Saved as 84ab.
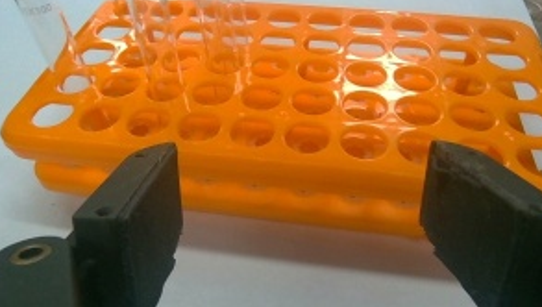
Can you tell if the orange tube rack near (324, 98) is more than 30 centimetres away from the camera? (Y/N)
N
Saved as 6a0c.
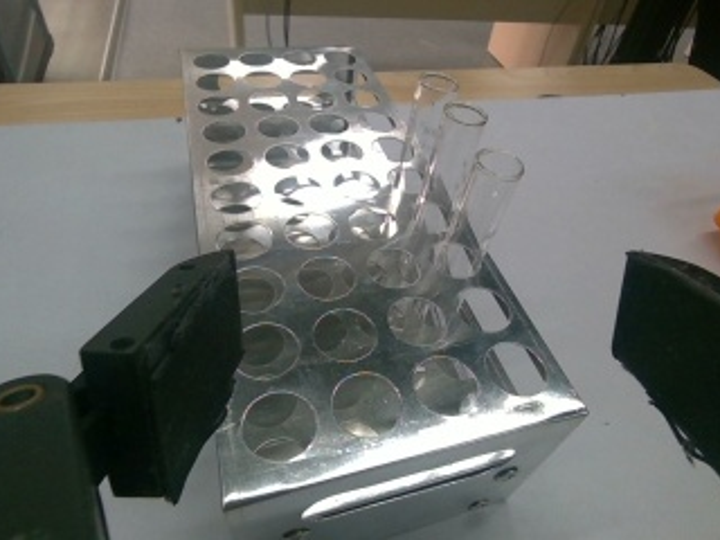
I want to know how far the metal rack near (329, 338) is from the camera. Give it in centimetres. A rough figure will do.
15 centimetres.
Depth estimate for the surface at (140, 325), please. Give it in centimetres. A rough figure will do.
About 7 centimetres.
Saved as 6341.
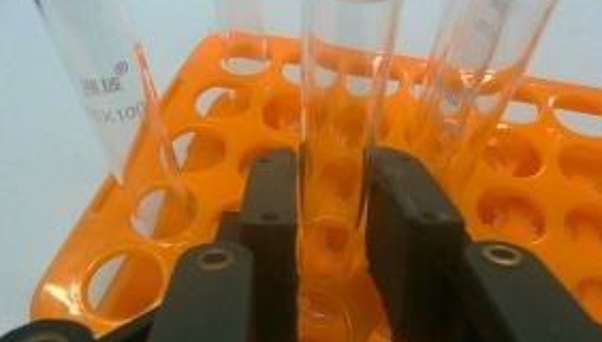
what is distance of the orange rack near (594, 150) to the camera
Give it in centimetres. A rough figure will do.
Maybe 14 centimetres.
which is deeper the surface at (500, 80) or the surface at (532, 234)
My answer is the surface at (532, 234).
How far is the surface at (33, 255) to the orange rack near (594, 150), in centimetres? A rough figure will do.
That's roughly 19 centimetres.
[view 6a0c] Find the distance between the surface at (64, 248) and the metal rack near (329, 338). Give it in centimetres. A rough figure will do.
approx 19 centimetres
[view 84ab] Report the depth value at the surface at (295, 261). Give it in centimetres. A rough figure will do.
The surface at (295, 261) sits about 18 centimetres away.
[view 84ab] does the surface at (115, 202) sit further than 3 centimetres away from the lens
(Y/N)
Y
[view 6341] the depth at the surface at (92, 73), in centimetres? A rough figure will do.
Looks like 9 centimetres.
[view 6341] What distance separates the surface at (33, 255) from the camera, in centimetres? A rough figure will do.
It's about 17 centimetres away.
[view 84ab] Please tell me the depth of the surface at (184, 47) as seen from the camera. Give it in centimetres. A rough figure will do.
I'd say 21 centimetres.
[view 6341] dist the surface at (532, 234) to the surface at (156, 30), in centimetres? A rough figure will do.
Roughly 22 centimetres in a straight line.
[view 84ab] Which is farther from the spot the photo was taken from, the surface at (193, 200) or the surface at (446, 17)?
I think the surface at (446, 17).
